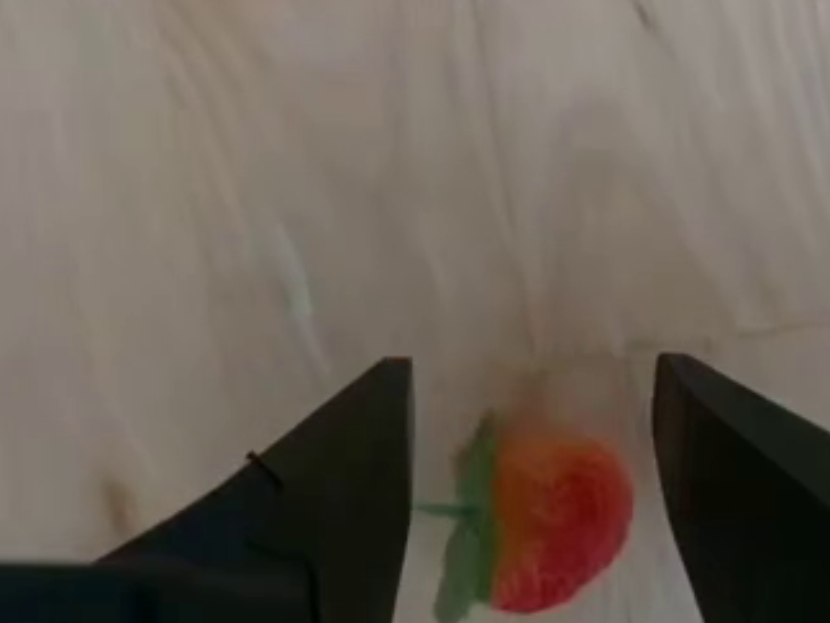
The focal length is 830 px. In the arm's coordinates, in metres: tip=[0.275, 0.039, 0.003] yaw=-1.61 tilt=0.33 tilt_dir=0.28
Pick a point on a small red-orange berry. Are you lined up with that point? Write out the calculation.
Small red-orange berry: pixel (554, 514)
Going straight down, the gripper lands at: (532, 368)
Error right in the image ≈ 0.003 m
Error up in the image ≈ -0.019 m
Image right, in the arm's axes = (cos(yaw), sin(yaw)) = (cos(-1.61), sin(-1.61)) = (-0.039, -0.999)
Image up, in the arm's axes = (-sin(yaw), cos(yaw)) = (0.999, -0.039)
Move = error right × image right + error up × image up = 0.003 × (-0.039, -0.999) + (-0.019) × (0.999, -0.039) = (-0.019, -0.002) m
New position = tip + move = (0.275, 0.039) + (-0.019, -0.002) = (0.256, 0.037) m
Distance to move = √((-0.019)² + (-0.002)²) = 0.019 m
Lined up (within 0.02 m)? 0.019 < 0.02, so yes
